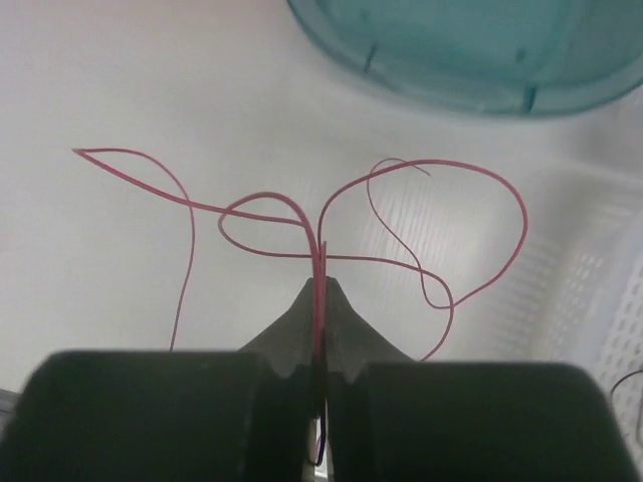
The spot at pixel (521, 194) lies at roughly 32 cm from the camera.
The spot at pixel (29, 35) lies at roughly 32 cm from the camera.
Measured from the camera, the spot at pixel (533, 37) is 31 cm away.
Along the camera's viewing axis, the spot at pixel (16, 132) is 33 cm out.
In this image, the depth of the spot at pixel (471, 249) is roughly 33 cm.
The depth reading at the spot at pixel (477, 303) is 33 cm.
